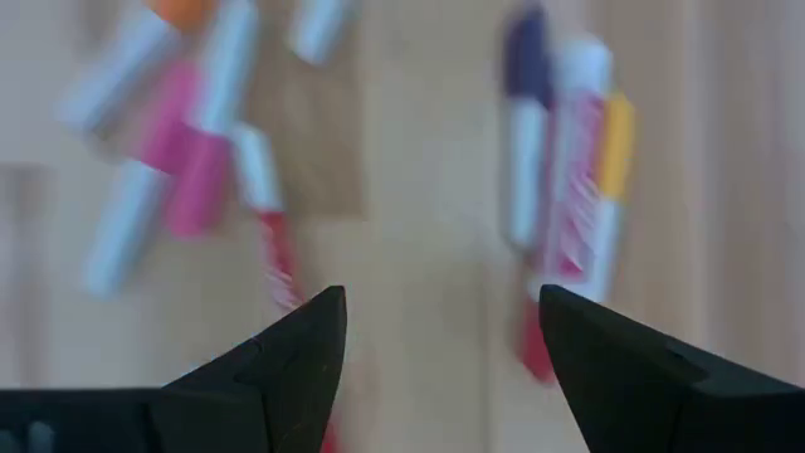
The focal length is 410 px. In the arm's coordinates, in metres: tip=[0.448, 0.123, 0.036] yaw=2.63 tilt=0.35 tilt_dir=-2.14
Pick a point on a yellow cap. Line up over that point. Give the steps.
Yellow cap: pixel (619, 139)
Spot straight below the gripper: (429, 277)
Offset right in the picture ≈ 0.068 m
Offset up in the picture ≈ 0.051 m
Picture right, in the arm's axes = (cos(yaw), sin(yaw)) = (cos(2.63), sin(2.63)) = (-0.872, 0.490)
Picture up, in the arm's axes = (-sin(yaw), cos(yaw)) = (-0.490, -0.872)
Move = offset right × picture right + offset up × picture up = 0.068 × (-0.872, 0.490) + 0.051 × (-0.490, -0.872) = (-0.084, -0.011) m
Goal = tip + move = (0.448, 0.123) + (-0.084, -0.011) = (0.364, 0.112) m
Distance to move = √((-0.084)² + (-0.011)²) = 0.085 m
Lined up to begin with (within 0.02 m)? 0.085 ≥ 0.02, so no
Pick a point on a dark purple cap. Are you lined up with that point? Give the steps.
Dark purple cap: pixel (526, 39)
Spot straight below the gripper: (429, 277)
Offset right in the picture ≈ 0.035 m
Offset up in the picture ≈ 0.089 m
Picture right, in the arm's axes = (cos(yaw), sin(yaw)) = (cos(2.63), sin(2.63)) = (-0.872, 0.490)
Picture up, in the arm's axes = (-sin(yaw), cos(yaw)) = (-0.490, -0.872)
Move = offset right × picture right + offset up × picture up = 0.035 × (-0.872, 0.490) + 0.089 × (-0.490, -0.872) = (-0.074, -0.060) m
Goal = tip + move = (0.448, 0.123) + (-0.074, -0.060) = (0.374, 0.063) m
Distance to move = √((-0.074)² + (-0.060)²) = 0.095 m
Lined up (within 0.02 m)? 0.095 ≥ 0.02, so no
